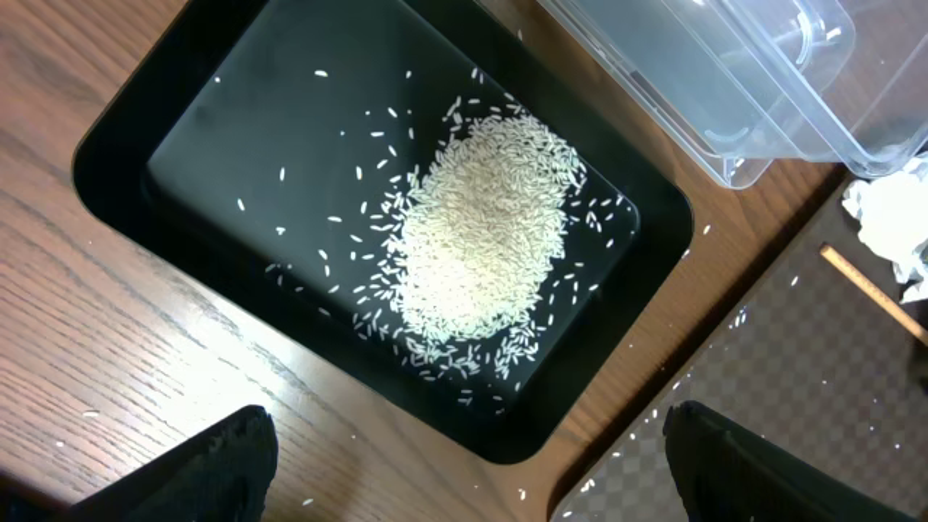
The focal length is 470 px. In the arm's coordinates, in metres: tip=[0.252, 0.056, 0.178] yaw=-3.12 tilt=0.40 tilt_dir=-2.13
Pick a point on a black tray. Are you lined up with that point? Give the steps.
Black tray: pixel (224, 113)
Spot straight below the gripper: (392, 281)
Error right in the image: about -0.088 m
Error up in the image: about 0.092 m
Image right, in the arm's axes = (cos(yaw), sin(yaw)) = (cos(-3.12), sin(-3.12)) = (-1.000, -0.022)
Image up, in the arm's axes = (-sin(yaw), cos(yaw)) = (0.022, -1.000)
Move = error right * image right + error up * image up = -0.088 * (-1.000, -0.022) + 0.092 * (0.022, -1.000) = (0.090, -0.090) m
New position = tip + move = (0.252, 0.056) + (0.090, -0.090) = (0.342, -0.034) m
Distance to move = sqrt(0.090^2 + (-0.090)^2) = 0.127 m
Lined up (within 0.02 m)? 0.127 >= 0.02, so no
